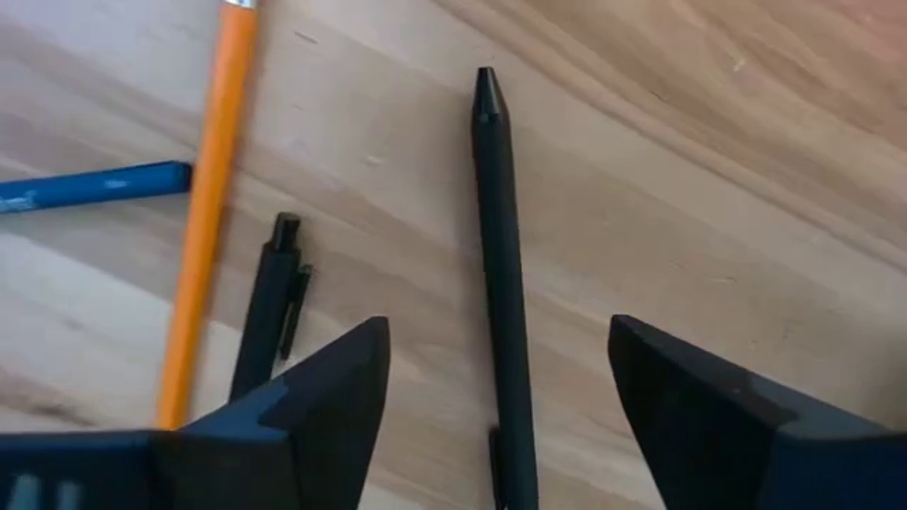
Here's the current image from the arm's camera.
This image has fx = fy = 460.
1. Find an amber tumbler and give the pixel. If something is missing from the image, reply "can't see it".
can't see it
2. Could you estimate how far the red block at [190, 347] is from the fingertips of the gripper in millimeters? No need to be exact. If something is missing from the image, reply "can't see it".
can't see it
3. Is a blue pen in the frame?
Yes.
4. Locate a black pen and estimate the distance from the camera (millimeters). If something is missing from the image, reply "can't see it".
[502, 296], 127 mm
